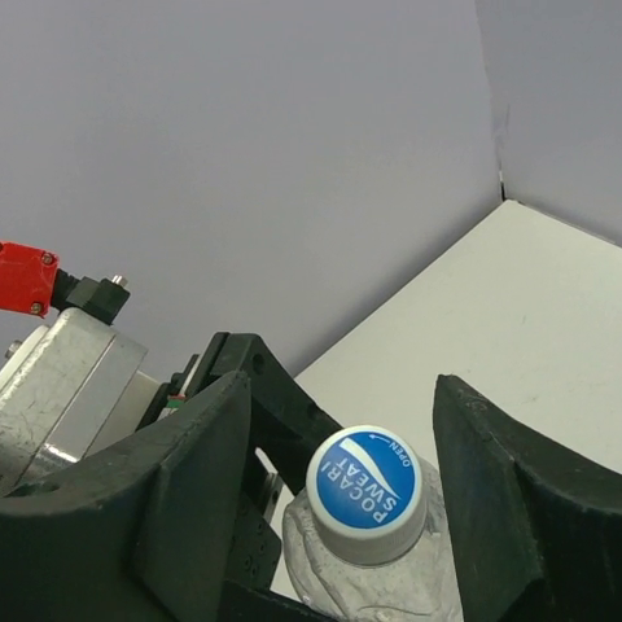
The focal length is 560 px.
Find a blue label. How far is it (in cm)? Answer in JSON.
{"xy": [368, 469], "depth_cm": 13.9}
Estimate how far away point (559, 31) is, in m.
0.685
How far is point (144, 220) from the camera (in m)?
0.610
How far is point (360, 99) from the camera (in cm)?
71.1
